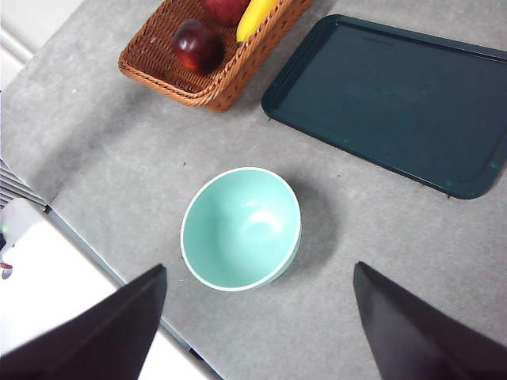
distance, fingertips to the green bowl seen at <242, 228>:
10 in.
